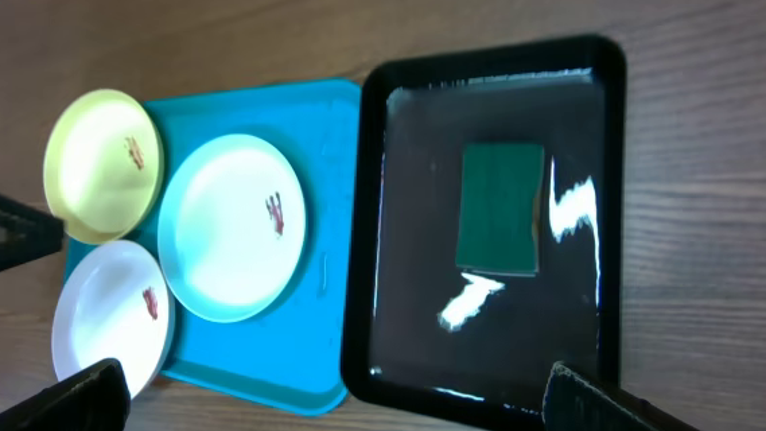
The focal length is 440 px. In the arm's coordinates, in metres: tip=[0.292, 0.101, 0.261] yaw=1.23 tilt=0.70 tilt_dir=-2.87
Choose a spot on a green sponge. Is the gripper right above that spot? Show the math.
Green sponge: pixel (504, 164)
Spot straight below the gripper: (486, 310)
Gap right in the image ≈ 0.019 m
Gap up in the image ≈ 0.103 m
Image right, in the arm's axes = (cos(yaw), sin(yaw)) = (cos(1.23), sin(1.23)) = (0.334, 0.942)
Image up, in the arm's axes = (-sin(yaw), cos(yaw)) = (-0.942, 0.334)
Move = gap right × image right + gap up × image up = 0.019 × (0.334, 0.942) + 0.103 × (-0.942, 0.334) = (-0.091, 0.052) m
Goal = tip + move = (0.292, 0.101) + (-0.091, 0.052) = (0.201, 0.153) m
Length of the move = √((-0.091)² + 0.052²) = 0.105 m
Lined up (within 0.02 m)? 0.105 ≥ 0.02, so no
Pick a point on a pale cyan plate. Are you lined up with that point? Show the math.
Pale cyan plate: pixel (232, 217)
Spot straight below the gripper: (486, 310)
Gap right in the image ≈ -0.249 m
Gap up in the image ≈ 0.085 m
Image right, in the arm's axes = (cos(yaw), sin(yaw)) = (cos(1.23), sin(1.23)) = (0.334, 0.942)
Image up, in the arm's axes = (-sin(yaw), cos(yaw)) = (-0.942, 0.334)
Move = gap right × image right + gap up × image up = -0.249 × (0.334, 0.942) + 0.085 × (-0.942, 0.334) = (-0.163, -0.206) m
Goal = tip + move = (0.292, 0.101) + (-0.163, -0.206) = (0.129, -0.105) m
Length of the move = √((-0.163)² + (-0.206)²) = 0.263 m
Lined up (within 0.02 m)? 0.263 ≥ 0.02, so no
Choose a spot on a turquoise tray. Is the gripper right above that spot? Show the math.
Turquoise tray: pixel (264, 358)
Spot straight below the gripper: (486, 310)
Gap right in the image ≈ -0.204 m
Gap up in the image ≈ -0.053 m
Image right, in the arm's axes = (cos(yaw), sin(yaw)) = (cos(1.23), sin(1.23)) = (0.334, 0.942)
Image up, in the arm's axes = (-sin(yaw), cos(yaw)) = (-0.942, 0.334)
Move = gap right × image right + gap up × image up = -0.204 × (0.334, 0.942) + (-0.053) × (-0.942, 0.334) = (-0.018, -0.210) m
Goal = tip + move = (0.292, 0.101) + (-0.018, -0.210) = (0.274, -0.109) m
Length of the move = √((-0.018)² + (-0.210)²) = 0.211 m
Lined up (within 0.02 m)? 0.211 ≥ 0.02, so no
